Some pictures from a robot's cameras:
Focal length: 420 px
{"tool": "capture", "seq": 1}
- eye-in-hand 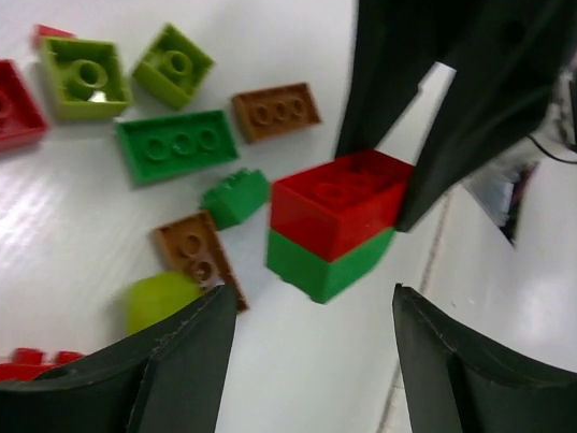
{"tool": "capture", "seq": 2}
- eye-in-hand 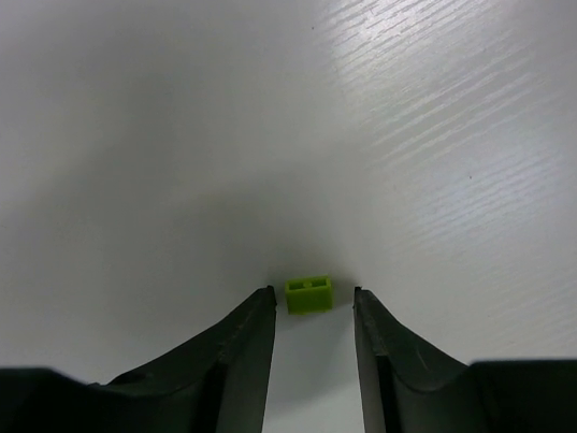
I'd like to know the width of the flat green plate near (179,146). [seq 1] 1.3 in
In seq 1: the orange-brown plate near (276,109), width 1.2 in
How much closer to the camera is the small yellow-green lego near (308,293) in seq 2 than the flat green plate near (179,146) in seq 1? 3.7 in
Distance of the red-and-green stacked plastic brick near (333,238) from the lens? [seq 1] 5.6 in
